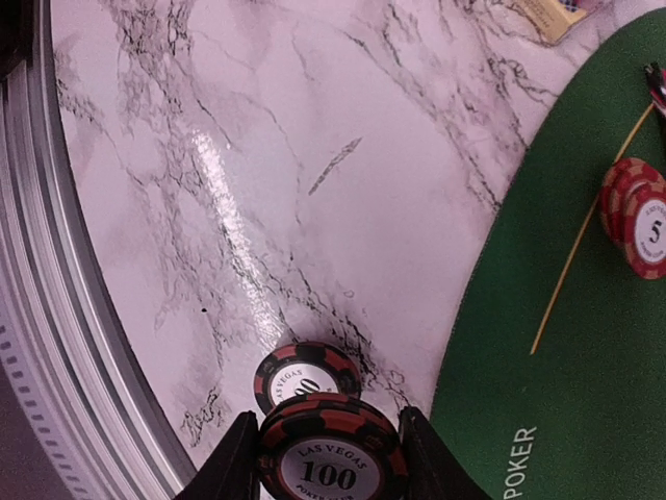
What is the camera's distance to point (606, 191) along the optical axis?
111 mm

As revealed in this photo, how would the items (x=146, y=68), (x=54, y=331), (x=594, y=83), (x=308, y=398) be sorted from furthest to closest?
(x=54, y=331), (x=146, y=68), (x=594, y=83), (x=308, y=398)

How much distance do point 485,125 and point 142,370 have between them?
0.190 m

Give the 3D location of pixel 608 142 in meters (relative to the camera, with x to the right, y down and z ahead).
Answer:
(0.120, -0.045, 0.115)

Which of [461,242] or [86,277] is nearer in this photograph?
[461,242]

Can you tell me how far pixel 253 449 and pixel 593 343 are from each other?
14.4 cm

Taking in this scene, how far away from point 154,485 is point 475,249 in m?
0.217

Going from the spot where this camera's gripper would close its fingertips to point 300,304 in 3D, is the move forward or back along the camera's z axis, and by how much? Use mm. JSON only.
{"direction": "forward", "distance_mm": 46}

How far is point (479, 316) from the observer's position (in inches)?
5.10

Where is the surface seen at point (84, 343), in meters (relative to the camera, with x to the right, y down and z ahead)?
(-0.129, 0.052, 0.159)

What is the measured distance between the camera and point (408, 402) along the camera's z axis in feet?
0.455

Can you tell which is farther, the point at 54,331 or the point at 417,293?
the point at 54,331

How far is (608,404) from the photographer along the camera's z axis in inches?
4.92

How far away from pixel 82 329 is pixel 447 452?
7.16 inches

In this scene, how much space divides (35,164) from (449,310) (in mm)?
223

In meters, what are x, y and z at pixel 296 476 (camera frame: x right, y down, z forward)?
(-0.007, 0.055, 0.074)

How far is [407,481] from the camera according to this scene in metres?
0.071

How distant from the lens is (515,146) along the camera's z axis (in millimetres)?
123

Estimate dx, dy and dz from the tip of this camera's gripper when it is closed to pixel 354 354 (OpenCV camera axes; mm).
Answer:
(11, -9, 45)

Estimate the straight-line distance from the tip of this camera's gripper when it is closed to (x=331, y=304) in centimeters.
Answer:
5.3

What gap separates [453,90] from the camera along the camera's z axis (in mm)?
124

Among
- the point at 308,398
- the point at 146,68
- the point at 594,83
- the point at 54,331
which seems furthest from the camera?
the point at 54,331

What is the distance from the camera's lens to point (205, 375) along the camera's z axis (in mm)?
149

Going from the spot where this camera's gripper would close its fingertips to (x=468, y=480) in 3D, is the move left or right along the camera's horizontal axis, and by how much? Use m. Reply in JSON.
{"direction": "right", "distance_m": 0.026}

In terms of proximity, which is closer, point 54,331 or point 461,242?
point 461,242

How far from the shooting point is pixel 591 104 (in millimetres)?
114

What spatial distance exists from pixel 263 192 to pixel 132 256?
0.228 feet
